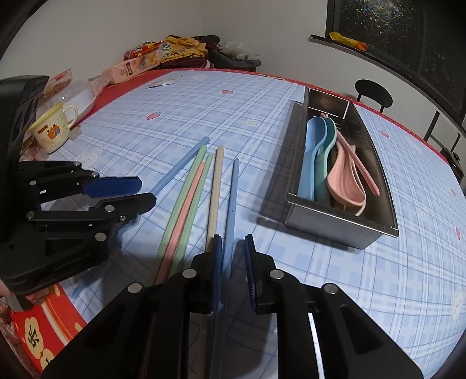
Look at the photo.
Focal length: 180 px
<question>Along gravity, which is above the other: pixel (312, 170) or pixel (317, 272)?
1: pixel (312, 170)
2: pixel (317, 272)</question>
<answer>1</answer>
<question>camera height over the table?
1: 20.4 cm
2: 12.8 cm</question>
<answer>2</answer>
